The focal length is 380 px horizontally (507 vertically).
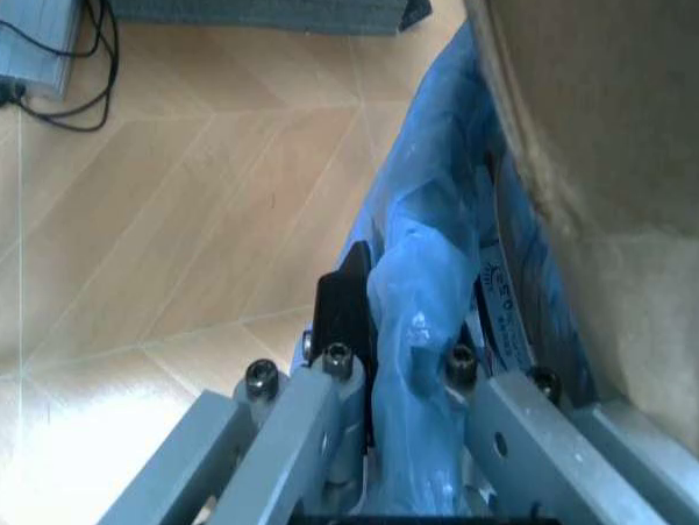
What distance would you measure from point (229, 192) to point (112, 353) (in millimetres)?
333

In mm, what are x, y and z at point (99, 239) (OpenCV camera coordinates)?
(-492, -34, 726)

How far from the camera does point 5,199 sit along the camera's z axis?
69.3cm

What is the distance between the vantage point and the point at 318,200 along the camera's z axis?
0.89 m

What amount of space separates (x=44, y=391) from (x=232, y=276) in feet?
1.16

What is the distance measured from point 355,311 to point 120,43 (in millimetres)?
971

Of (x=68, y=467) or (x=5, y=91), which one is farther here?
(x=5, y=91)

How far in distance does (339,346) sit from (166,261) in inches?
29.65

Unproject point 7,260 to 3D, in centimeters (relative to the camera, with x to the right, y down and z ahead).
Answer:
(-62.6, -0.3, 67.1)

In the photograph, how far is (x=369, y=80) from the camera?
3.366 ft

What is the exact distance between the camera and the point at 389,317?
0.334ft

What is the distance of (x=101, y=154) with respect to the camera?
0.77 meters

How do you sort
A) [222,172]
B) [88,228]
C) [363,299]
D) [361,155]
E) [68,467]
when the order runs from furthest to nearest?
[361,155], [222,172], [88,228], [68,467], [363,299]

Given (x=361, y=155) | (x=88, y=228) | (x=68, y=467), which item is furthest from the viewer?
(x=361, y=155)

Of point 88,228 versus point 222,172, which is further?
point 222,172

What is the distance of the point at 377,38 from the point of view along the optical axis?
3.504ft

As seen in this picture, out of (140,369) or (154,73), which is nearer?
(140,369)

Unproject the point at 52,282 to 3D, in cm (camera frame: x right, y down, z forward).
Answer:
(-55.3, 2.8, 68.4)

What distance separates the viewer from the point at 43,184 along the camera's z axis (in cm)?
71.9

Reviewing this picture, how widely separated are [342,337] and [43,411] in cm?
76.6

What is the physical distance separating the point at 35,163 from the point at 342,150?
25.34 inches

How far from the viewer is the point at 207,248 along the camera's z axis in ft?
2.58

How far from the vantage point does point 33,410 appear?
2.063 feet
